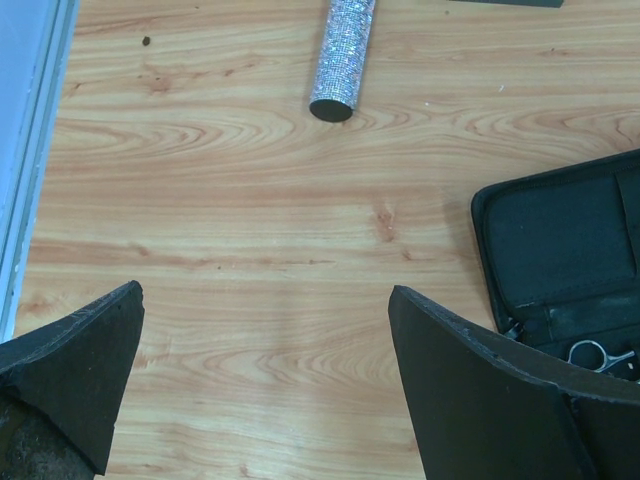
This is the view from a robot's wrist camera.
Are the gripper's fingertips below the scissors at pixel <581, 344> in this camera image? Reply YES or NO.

NO.

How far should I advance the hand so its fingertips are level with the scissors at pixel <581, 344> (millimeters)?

54 millimeters.

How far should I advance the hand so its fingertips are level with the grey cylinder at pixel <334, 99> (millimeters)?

235 millimeters.

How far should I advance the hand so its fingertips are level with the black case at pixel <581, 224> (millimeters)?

124 millimeters.

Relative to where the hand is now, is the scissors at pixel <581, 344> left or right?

I'm going with right.

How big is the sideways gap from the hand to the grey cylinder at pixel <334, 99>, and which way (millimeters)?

Close to 54 millimeters right.

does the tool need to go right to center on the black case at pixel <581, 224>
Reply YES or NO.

YES.

